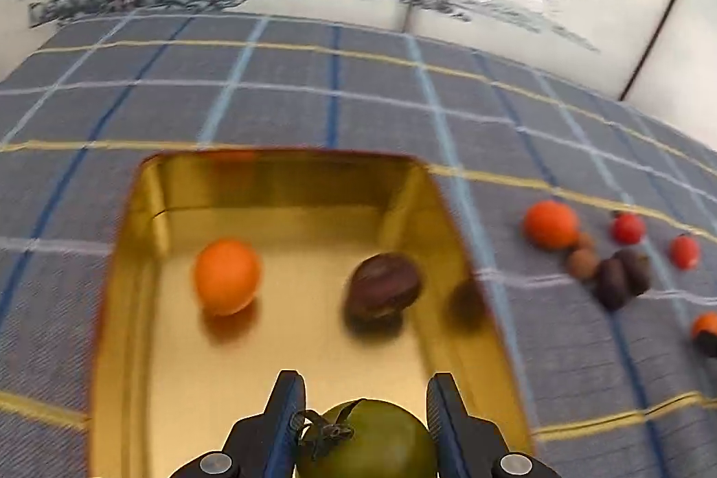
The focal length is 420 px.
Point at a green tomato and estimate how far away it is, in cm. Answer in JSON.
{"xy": [368, 465], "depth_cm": 9.3}
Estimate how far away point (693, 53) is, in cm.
61.8
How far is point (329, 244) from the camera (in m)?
0.267
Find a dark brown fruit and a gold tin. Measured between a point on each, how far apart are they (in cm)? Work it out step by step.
Dark brown fruit: pixel (382, 286), depth ≈ 22.0 cm
Gold tin: pixel (156, 331), depth ≈ 20.5 cm
Gap across the image ≈ 12.3 cm
Depth gap = 22.0 - 20.5 = 1.5 cm
Distance = √(gap across the image² + depth gap²) = √(12.3² + 1.5²) = 12.4 cm
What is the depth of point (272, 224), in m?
0.267
